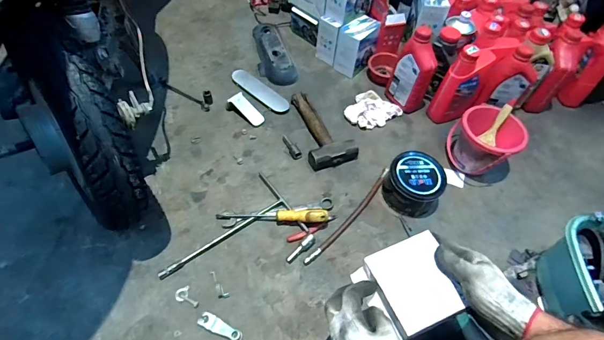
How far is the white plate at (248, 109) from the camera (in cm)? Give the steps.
Edge pixels: (232, 96), (259, 126)
True size parallel to the image plane: about 11.3 cm
Size in the image = sqrt((259 - 232)^2 + (126 - 96)^2) = 40 px
Focal length: about 340 px
Depth = focal length * true size / size in the image = 340 * 11.3 / 40 = 96.1 cm
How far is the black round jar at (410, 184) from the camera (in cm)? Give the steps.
Edge pixels: (427, 154), (401, 214)
True size parallel to the image plane: about 15.4 cm
Size in the image = sqrt((427 - 401)^2 + (214 - 154)^2) = 65 px
Depth = focal length * true size / size in the image = 340 * 15.4 / 65 = 80.6 cm
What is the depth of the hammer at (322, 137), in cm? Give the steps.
Edge pixels: (300, 92), (323, 169)
True size parallel to the image plane: about 21.7 cm
Size in the image = sqrt((323 - 300)^2 + (169 - 92)^2) = 80 px
Depth = focal length * true size / size in the image = 340 * 21.7 / 80 = 92.2 cm
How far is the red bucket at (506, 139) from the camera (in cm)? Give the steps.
Edge pixels: (450, 162), (520, 120)
True size parallel to the image plane: about 20.7 cm
Size in the image = sqrt((520 - 450)^2 + (162 - 120)^2) = 82 px
Depth = focal length * true size / size in the image = 340 * 20.7 / 82 = 85.8 cm
